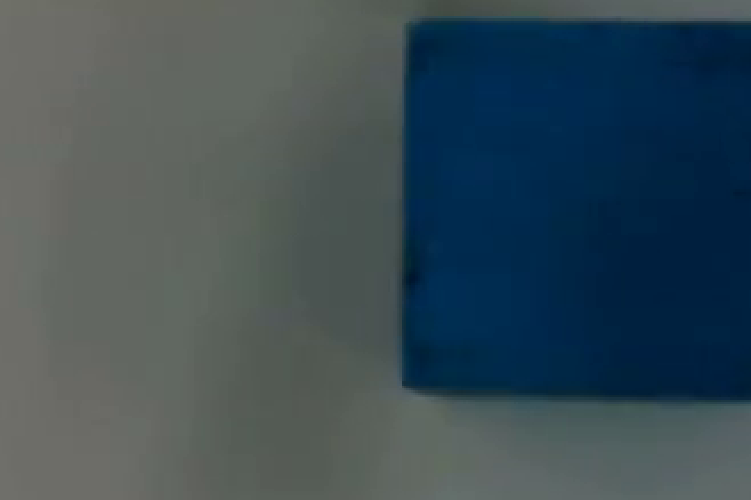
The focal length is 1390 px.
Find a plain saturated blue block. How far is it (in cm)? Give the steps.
Pixel: (596, 211)
Edges: (592, 396), (598, 21)
Size in the image = sqrt((598 - 592)^2 + (396 - 21)^2) = 375 px
Actual size ≈ 4.8 cm
Distance from the camera = focal length * actual size / size in the image = 1390 * 4.8 / 375 = 17.8 cm
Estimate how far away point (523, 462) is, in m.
0.225
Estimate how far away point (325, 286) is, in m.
0.229
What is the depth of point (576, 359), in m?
0.180
